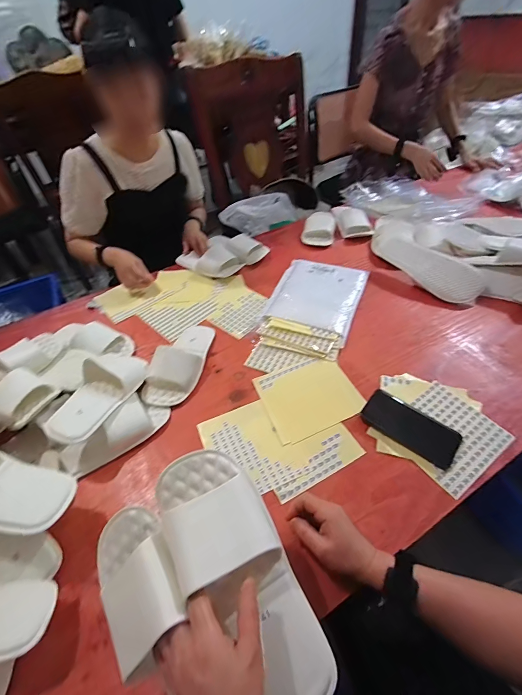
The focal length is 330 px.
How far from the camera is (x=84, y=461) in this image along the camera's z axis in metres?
0.55

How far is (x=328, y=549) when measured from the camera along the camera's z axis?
41.9cm

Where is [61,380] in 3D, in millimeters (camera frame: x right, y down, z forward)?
(-395, 66, 646)

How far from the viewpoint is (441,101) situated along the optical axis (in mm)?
1403

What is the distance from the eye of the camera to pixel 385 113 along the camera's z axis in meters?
1.26

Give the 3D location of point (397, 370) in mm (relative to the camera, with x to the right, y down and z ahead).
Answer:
(281, 48, 671)

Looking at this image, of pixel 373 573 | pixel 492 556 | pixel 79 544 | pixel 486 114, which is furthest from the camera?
pixel 486 114

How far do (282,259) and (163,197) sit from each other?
457 mm

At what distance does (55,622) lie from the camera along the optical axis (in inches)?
16.58

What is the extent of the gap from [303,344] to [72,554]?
1.784 feet

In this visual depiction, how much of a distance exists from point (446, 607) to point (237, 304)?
0.70 meters

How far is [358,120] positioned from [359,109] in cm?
4.3

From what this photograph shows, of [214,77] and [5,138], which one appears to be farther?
[5,138]

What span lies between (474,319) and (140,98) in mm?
954

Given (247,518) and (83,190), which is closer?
(247,518)

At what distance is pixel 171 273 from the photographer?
98.1 centimetres

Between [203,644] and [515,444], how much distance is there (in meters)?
0.56

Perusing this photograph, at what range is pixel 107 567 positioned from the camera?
38.5 cm

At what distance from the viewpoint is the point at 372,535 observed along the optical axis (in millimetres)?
484

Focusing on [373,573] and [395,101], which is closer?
[373,573]

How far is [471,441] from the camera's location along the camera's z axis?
561 millimetres

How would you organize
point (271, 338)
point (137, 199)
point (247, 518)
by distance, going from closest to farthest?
1. point (247, 518)
2. point (271, 338)
3. point (137, 199)

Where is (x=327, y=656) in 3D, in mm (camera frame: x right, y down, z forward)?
(68, 315, 332)
